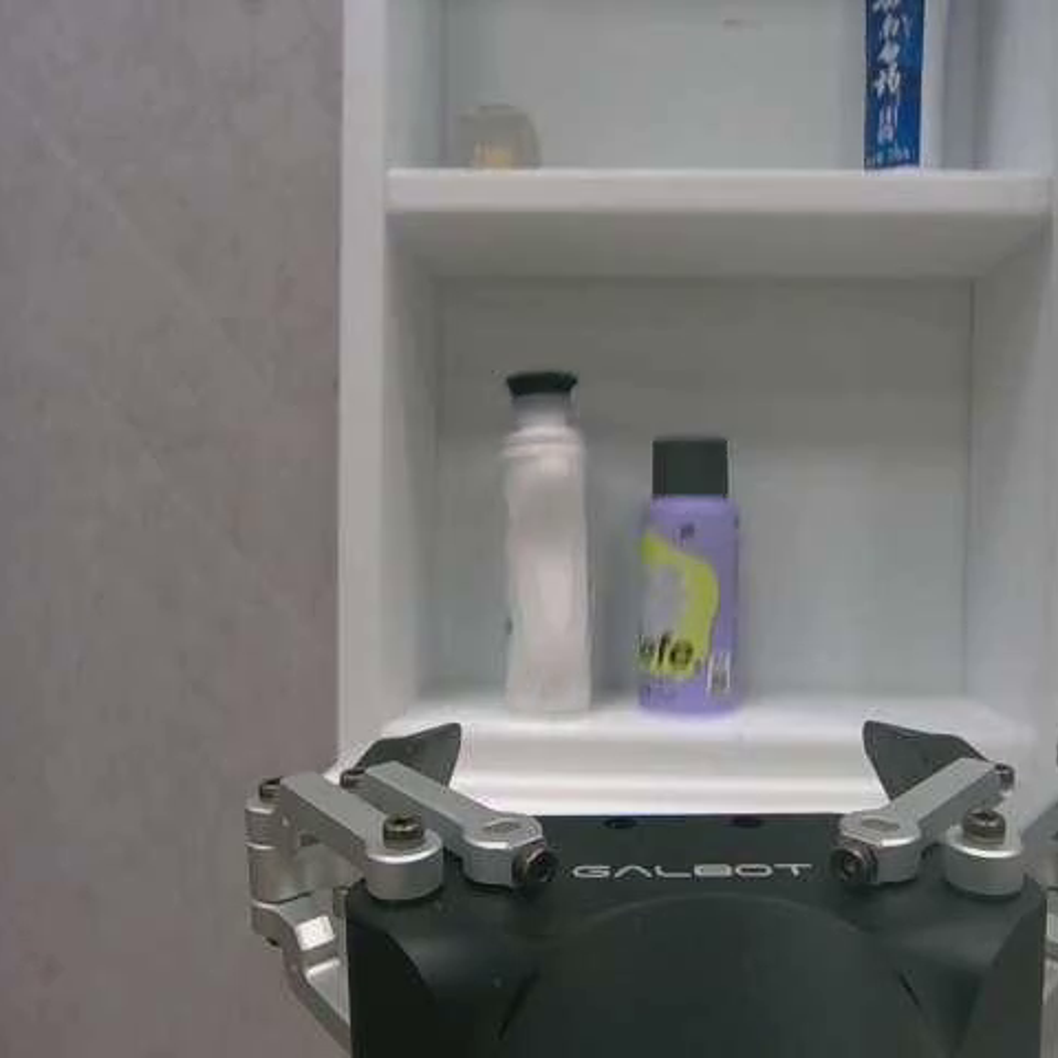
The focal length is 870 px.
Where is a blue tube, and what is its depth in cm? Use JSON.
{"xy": [893, 80], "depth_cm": 39.0}
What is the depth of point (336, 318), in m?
0.441
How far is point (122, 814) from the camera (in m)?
0.451
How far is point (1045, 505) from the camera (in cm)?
33.2
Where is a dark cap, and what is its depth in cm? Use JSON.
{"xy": [691, 468], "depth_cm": 37.2}
